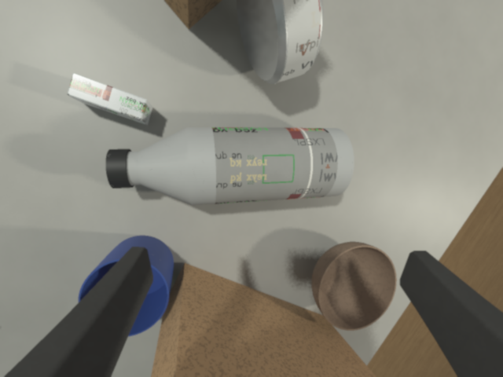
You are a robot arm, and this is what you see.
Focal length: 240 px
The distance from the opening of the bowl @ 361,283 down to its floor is 3.4 centimetres.
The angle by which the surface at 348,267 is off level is 0 degrees.
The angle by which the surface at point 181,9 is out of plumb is 0 degrees.
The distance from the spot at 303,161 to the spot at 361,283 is 17.8 centimetres.
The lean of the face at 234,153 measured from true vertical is 73 degrees.
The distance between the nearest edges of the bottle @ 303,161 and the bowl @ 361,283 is 5.2 centimetres.
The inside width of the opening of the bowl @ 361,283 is 8.4 centimetres.
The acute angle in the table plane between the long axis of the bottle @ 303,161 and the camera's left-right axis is 1 degree.
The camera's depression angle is 75 degrees.
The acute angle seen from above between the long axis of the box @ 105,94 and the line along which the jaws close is 17 degrees.
